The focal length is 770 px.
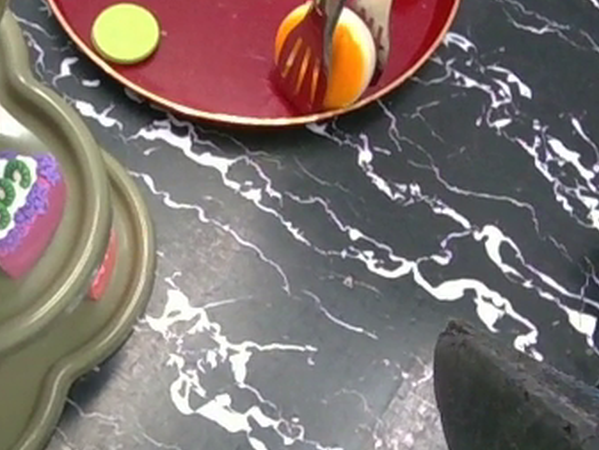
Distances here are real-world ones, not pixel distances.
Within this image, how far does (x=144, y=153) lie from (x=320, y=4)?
0.16 meters

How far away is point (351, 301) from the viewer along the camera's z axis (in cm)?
48.5

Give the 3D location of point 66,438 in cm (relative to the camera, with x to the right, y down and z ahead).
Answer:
(-13.3, 12.2, 42.7)

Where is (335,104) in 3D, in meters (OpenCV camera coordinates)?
(0.021, -0.077, 0.497)

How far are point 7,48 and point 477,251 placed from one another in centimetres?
31.5

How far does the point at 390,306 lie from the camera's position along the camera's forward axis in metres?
0.49

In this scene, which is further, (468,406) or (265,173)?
(265,173)

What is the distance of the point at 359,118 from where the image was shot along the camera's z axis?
53.0 cm

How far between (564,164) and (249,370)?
261 mm

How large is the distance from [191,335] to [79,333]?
6.7 cm

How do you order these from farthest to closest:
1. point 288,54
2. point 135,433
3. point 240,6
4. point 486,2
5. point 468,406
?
point 486,2, point 240,6, point 288,54, point 135,433, point 468,406

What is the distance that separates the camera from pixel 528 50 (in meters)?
0.57

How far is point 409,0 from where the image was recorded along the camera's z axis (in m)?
0.57

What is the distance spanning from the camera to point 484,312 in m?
0.50

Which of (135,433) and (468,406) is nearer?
(468,406)

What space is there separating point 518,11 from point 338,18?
0.22 meters

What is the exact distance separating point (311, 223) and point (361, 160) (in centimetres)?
5.7

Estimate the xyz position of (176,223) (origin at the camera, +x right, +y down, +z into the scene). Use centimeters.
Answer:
(-7.8, -0.1, 48.2)

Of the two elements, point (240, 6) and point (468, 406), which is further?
point (240, 6)

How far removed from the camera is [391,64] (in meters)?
0.54

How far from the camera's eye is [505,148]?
1.779 ft

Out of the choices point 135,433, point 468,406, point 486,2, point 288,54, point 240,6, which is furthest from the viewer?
point 486,2

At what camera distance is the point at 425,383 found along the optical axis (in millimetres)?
476
